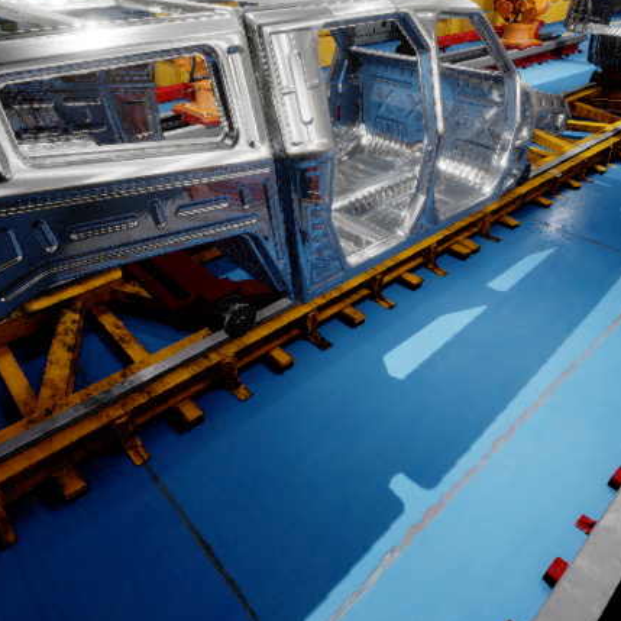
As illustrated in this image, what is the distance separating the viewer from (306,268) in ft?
7.85

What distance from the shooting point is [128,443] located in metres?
2.34

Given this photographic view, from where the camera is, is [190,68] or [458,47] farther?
[458,47]

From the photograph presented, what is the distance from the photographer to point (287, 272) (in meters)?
2.32

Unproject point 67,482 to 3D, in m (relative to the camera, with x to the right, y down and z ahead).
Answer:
(-1.15, 0.81, 2.11)

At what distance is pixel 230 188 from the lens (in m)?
1.83

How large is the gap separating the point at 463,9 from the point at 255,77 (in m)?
1.50

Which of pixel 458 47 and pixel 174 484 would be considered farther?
pixel 458 47

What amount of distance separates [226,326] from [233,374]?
0.29 metres

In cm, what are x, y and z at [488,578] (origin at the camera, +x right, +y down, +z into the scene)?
(73, 111, 195)

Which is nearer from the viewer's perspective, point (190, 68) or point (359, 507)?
point (359, 507)

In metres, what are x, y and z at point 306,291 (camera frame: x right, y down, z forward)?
(-0.03, -0.10, 2.48)

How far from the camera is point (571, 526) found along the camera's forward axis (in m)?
2.14

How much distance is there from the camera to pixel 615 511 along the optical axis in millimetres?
1794

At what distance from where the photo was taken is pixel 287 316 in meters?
2.91

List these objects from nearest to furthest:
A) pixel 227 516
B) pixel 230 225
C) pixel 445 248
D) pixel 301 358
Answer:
pixel 230 225, pixel 227 516, pixel 301 358, pixel 445 248

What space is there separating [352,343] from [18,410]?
79.7 inches

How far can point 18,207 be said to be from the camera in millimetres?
1319

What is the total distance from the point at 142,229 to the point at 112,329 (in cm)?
157

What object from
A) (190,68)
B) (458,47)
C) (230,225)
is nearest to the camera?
(230,225)

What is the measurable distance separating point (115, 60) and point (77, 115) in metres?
1.77

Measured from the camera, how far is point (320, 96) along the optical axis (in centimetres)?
202

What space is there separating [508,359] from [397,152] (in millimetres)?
2422
